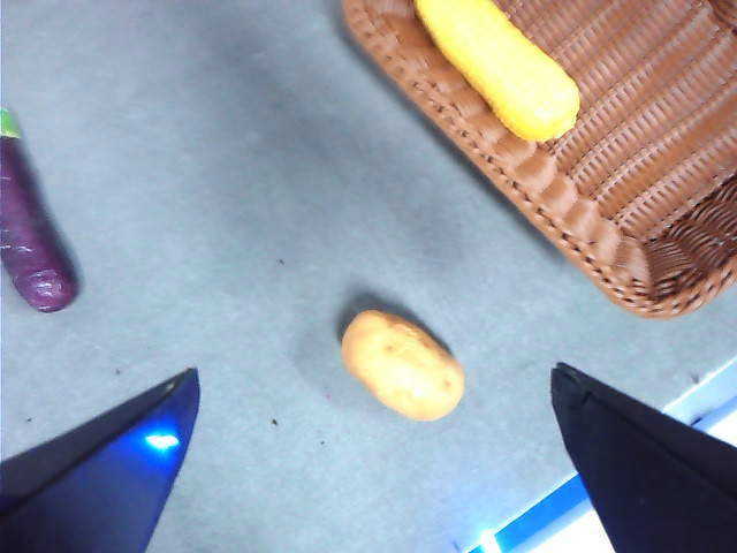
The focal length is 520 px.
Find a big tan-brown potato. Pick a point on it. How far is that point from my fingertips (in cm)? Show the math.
Where the fingertips would meet: at (376, 382), depth ≈ 13.3 cm
Big tan-brown potato: at (389, 354), depth ≈ 34.2 cm
Forward = object depth - fingertip depth = 34.2 - 13.3 = 20.9 cm
Right of the fingertips ≈ 0.8 cm
Down from the fingertips ≈ 2.4 cm
Total distance = sqrt(forward^2 + right^2 + down^2) = sqrt(20.9^2 + 0.8^2 + 2.4^2) = 21.1 cm
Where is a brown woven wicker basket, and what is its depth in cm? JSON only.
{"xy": [630, 192], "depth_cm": 37.5}
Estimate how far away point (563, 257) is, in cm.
41.1
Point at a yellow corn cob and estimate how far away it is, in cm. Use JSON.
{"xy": [527, 89], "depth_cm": 32.0}
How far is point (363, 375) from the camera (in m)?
0.350
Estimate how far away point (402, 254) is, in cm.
41.3
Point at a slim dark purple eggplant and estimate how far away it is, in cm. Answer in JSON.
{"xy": [37, 262], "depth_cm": 37.6}
